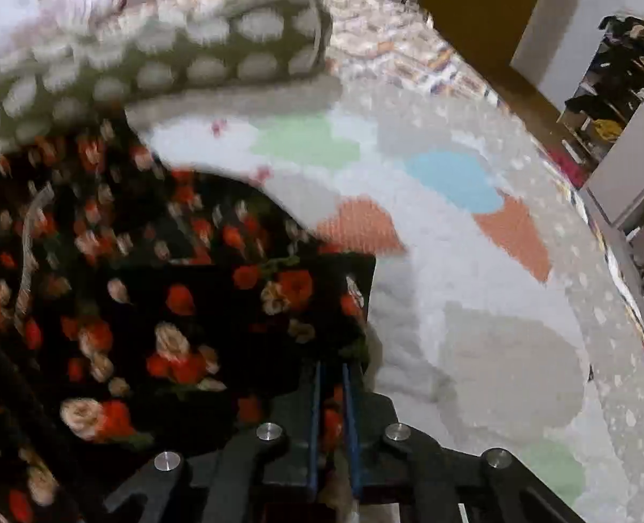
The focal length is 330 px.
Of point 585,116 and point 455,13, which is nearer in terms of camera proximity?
point 585,116

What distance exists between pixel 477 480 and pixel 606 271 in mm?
316

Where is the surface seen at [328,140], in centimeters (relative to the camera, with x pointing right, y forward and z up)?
(0.5, 27.9, 10.8)

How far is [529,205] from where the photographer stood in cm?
27.0

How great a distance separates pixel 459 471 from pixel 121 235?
207 millimetres

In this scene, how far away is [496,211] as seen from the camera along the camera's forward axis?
257 millimetres

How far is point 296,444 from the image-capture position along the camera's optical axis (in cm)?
7.2

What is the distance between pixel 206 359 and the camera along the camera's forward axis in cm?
12.9

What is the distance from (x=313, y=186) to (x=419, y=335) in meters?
0.132

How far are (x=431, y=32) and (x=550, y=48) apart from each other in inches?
86.26

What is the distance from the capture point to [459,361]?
6.84 inches

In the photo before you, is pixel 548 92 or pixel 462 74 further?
pixel 548 92

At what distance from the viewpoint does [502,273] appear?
21.6 centimetres

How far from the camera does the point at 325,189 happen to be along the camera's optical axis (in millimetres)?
242

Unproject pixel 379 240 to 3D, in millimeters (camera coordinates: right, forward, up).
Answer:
(39, 220, 15)

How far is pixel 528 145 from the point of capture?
349 mm

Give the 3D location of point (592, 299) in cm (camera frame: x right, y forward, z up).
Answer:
(23.8, 21.4, -3.0)

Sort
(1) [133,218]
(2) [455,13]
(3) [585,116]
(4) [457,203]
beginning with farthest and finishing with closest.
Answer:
(2) [455,13]
(3) [585,116]
(4) [457,203]
(1) [133,218]

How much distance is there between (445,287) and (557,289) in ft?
0.354

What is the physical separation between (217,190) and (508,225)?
0.232 m

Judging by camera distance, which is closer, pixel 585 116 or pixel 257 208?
pixel 257 208

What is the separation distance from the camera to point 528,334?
0.188 meters

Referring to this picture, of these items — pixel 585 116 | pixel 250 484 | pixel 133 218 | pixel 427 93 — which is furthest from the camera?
pixel 585 116
